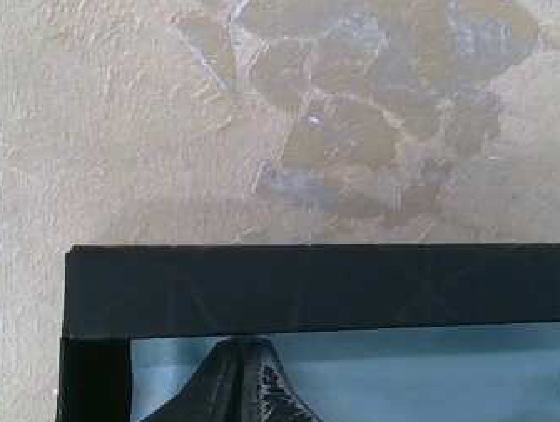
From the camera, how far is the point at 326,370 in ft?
0.499

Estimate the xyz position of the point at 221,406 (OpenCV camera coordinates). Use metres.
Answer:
(-0.009, 0.030, 0.100)

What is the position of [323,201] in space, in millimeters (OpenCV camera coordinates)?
(11, -2, 163)

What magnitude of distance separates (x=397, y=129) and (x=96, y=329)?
9.2cm

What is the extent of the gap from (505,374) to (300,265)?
0.215 ft

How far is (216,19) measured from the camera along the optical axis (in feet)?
0.536

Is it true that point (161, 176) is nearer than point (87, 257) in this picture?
No

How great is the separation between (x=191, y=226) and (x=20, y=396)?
0.054 m

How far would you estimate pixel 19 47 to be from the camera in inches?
6.02

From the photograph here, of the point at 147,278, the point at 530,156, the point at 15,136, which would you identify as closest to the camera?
the point at 147,278

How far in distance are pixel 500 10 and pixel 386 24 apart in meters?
0.034

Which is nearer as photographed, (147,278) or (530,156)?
(147,278)

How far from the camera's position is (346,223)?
0.163 m

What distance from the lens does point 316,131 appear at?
0.165 m

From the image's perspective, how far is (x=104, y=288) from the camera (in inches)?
4.75

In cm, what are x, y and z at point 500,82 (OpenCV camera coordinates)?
(5.9, -3.4, 17.7)

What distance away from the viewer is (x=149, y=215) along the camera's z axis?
15.4cm

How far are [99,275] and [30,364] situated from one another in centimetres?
3.9

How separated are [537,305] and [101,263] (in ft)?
0.294

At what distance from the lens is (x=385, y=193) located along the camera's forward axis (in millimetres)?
166

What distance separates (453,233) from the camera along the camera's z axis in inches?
6.64

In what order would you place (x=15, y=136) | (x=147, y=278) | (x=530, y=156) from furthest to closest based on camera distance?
(x=530, y=156) > (x=15, y=136) > (x=147, y=278)
